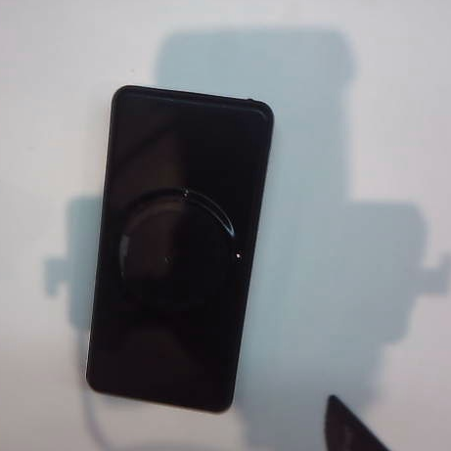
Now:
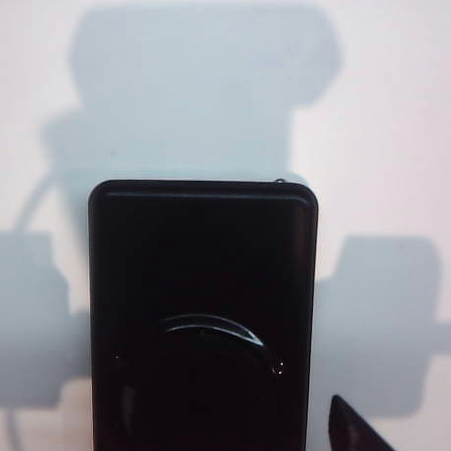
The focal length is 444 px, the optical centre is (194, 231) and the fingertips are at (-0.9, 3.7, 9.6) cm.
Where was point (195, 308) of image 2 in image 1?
[180, 184]
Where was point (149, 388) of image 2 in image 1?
[140, 240]
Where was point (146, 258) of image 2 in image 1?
[147, 145]
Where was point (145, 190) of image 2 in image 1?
[151, 94]
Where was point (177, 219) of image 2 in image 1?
[171, 118]
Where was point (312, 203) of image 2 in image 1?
[269, 118]
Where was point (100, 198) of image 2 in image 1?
[120, 97]
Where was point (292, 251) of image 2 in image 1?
[250, 151]
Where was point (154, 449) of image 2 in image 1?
[138, 286]
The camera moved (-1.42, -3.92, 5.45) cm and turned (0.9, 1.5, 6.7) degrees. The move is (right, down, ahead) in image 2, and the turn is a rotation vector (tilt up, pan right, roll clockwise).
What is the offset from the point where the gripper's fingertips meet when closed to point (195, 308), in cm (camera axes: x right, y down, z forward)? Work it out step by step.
In image 1: (180, 184)
Lens distortion: small
Without the rotation = (180, 184) rotated by (-0.9, -1.5, -6.7) degrees = (163, 194)
Parallax in y = 194 - 308 = -114 px
Pixels from centre = 194 - 231 = -37 px
Depth = (focal length * move down - pixels from centre * move ahead) / parallax = (444 * (-3.92) - (-37) * 5.45) / (-114) = (-1740.48 - (-201.65)) / (-114) = -1538.83 / (-114) = 13.5 cm
Right of the camera = (x - centre x) * depth / focal length = (195 - 194) * 13.5 / 444 = 0.0 cm
Down from the camera = (y - centre y) * depth / focal length = (308 - 231) * 13.5 / 444 = 2.3 cm
From the fingertips = (right, down, depth) - fingertips = (0.0, 2.3, 13.5) - (-0.9, 3.7, 9.6) = (0.9, -1.4, 3.9) cm
If I closed now, would that point be between the fingertips? no
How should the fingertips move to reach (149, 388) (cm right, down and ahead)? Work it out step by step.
In image 1: (140, 240)
Lens distortion: small
Without the rotation = (140, 240) rotated by (-0.9, -1.5, -6.7) degrees = (130, 254)
Parallax in y = 254 - 388 = -134 px
Pixels from centre = 254 - 231 = 23 px
Depth = (focal length * move down - pixels from centre * move ahead) / parallax = (444 * (-3.92) - 23 * 5.45) / (-134) = (-1740.48 - 125.35) / (-134) = -1865.83 / (-134) = 13.9 cm
Right of the camera = (x - centre x) * depth / focal length = (149 - 194) * 13.9 / 444 = -1.4 cm
Down from the camera = (y - centre y) * depth / focal length = (388 - 231) * 13.9 / 444 = 4.9 cm
From the fingertips = (right, down, depth) - fingertips = (-1.4, 4.9, 13.9) - (-0.9, 3.7, 9.6) = (-0.5, 1.2, 4.3) cm
If I closed now, would that point be between the fingertips? no
